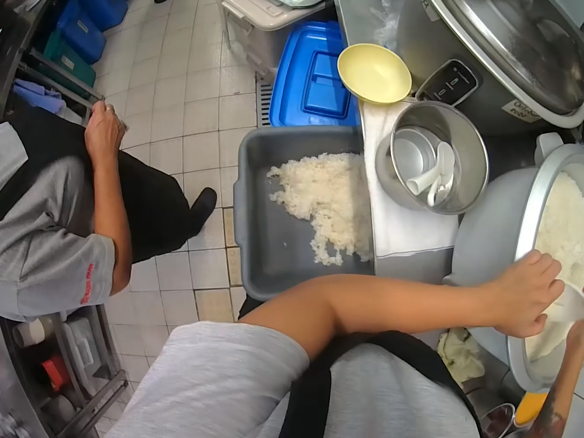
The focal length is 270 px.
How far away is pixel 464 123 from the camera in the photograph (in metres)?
0.42

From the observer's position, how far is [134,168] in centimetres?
66.3

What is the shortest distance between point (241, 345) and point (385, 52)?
60.8 cm

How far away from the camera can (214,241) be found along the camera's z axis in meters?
1.33

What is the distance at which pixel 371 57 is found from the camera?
1.584ft

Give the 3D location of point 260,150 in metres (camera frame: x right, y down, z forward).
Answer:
(-0.073, -0.161, 0.618)

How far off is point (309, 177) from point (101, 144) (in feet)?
1.71

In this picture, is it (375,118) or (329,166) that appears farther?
(329,166)

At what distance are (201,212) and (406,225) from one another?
1094 mm

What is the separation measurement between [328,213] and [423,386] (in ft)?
1.92

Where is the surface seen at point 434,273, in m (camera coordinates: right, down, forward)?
(0.308, 0.113, 0.520)

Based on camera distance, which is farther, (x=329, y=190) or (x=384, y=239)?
(x=329, y=190)

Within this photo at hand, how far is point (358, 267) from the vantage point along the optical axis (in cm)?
75.4

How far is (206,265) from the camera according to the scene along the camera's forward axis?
4.441 feet

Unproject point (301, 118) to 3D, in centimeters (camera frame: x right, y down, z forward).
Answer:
(2.7, -31.9, 82.1)

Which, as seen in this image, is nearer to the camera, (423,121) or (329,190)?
(423,121)

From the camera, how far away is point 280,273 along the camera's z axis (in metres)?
0.73

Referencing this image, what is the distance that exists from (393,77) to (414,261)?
39.6 centimetres

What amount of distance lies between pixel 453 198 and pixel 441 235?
0.270 ft

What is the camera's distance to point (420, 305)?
25.3cm

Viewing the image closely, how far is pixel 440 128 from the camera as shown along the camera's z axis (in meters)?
0.48
